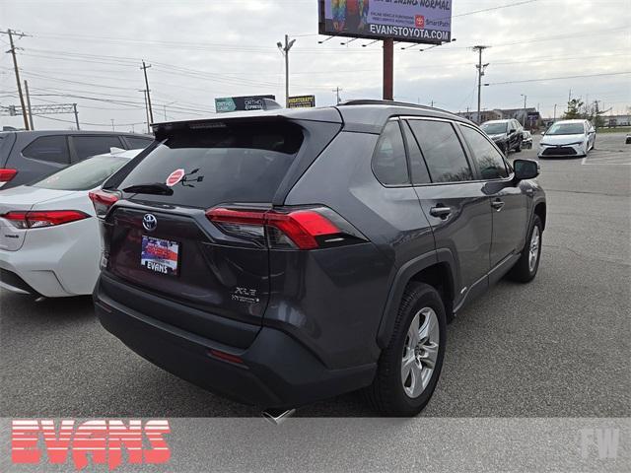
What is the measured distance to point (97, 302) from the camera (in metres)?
2.69

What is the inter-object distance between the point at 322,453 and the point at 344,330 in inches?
30.7

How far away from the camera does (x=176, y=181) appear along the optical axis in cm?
235

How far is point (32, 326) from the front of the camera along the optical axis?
3.88 meters

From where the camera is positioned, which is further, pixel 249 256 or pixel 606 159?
pixel 606 159

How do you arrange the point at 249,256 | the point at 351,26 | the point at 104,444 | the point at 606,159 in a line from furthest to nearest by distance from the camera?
the point at 351,26 > the point at 606,159 > the point at 104,444 > the point at 249,256

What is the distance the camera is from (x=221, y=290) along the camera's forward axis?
202 centimetres

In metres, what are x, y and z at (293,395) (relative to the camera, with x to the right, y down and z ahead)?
(-0.10, 0.70, 1.94)

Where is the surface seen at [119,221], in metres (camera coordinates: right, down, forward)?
(-1.09, -0.09, 2.46)

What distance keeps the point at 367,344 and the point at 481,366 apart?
4.67 ft

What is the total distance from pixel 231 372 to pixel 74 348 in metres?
2.19

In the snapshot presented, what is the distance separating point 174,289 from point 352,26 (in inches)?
1141

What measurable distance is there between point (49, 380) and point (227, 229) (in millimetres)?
2080

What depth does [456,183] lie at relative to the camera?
309cm

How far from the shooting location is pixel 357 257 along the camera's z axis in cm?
205

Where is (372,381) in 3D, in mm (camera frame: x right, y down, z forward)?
(295, 758, 2299)

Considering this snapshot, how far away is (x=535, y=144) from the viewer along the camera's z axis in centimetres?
3316

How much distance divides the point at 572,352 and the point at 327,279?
2410mm

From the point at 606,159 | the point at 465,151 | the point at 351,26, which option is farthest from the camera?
the point at 351,26

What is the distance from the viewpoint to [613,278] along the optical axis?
4.89m

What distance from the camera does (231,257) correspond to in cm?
195

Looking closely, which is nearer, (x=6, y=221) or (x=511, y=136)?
(x=6, y=221)

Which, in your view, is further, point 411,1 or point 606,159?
point 411,1
